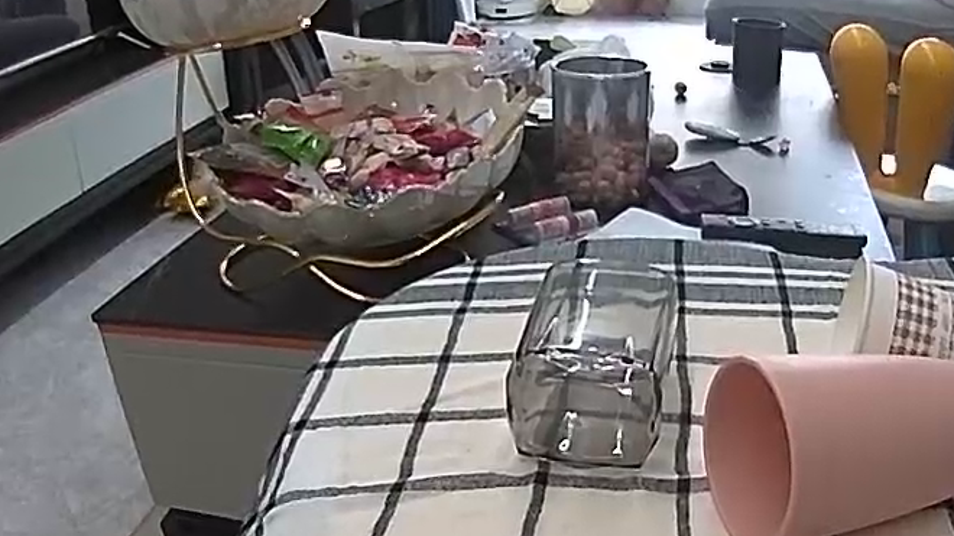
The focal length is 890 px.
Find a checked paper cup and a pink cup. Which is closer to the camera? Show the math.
Checked paper cup: at (927, 312), depth ≈ 37.1 cm
Pink cup: at (840, 445), depth ≈ 30.0 cm
Depths: 30.0 < 37.1
Closer: pink cup
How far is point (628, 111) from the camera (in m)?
0.83
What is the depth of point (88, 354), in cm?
151.1
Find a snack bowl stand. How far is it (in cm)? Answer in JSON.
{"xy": [370, 168], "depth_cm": 72.3}
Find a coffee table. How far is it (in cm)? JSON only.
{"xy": [775, 153], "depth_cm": 103.9}
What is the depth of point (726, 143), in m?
1.08
